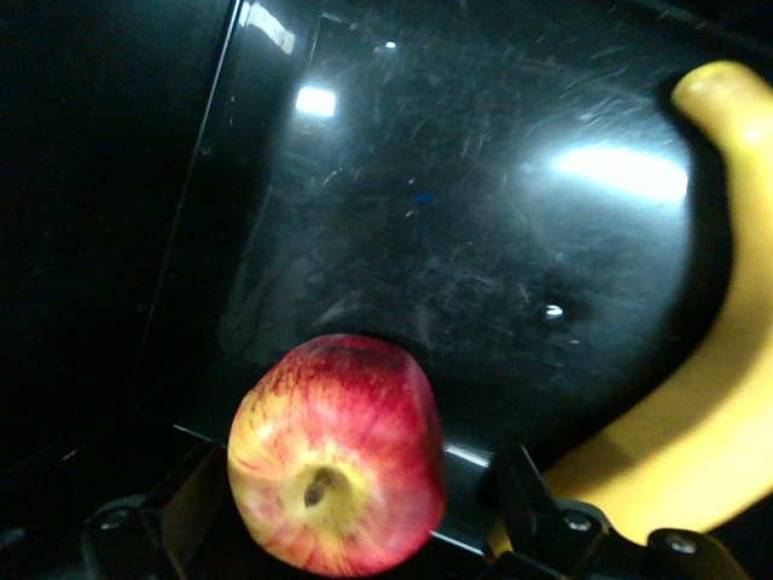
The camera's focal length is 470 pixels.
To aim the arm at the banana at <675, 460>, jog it 10.1 cm right and 1.1 cm up.
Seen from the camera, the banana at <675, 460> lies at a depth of 14.8 cm.
